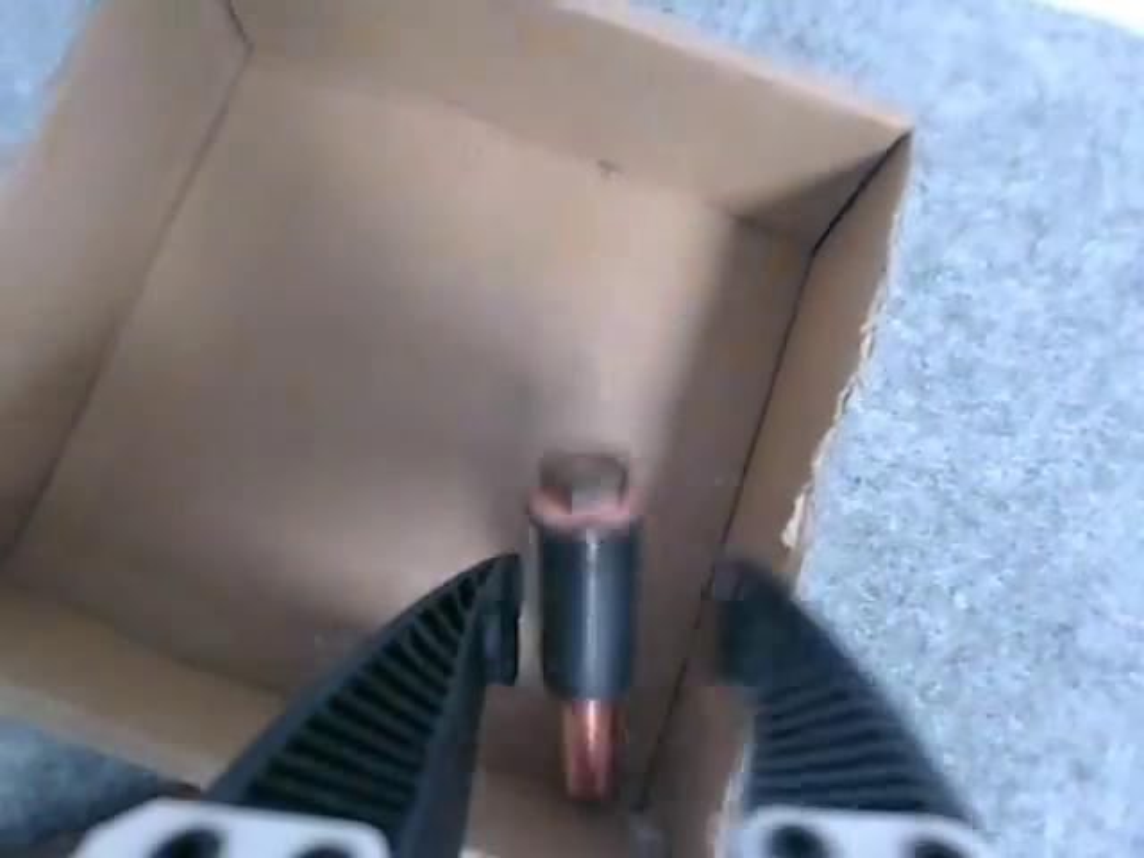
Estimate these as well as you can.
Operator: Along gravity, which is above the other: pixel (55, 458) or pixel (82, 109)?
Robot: Pixel (82, 109) is higher.
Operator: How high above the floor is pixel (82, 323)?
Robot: Its height is 0.018 meters.
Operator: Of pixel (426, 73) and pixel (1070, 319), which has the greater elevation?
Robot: It's pixel (426, 73).
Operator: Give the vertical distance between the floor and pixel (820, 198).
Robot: Its height is 0.025 meters.
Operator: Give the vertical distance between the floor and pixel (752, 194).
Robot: Its height is 0.019 meters.
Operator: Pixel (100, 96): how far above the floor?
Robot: Its height is 0.042 meters.
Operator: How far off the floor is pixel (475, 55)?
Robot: It's 0.034 meters up.
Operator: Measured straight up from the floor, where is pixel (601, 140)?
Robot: Its height is 0.019 meters.
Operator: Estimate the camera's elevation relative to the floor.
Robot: The camera is at 0.191 meters.
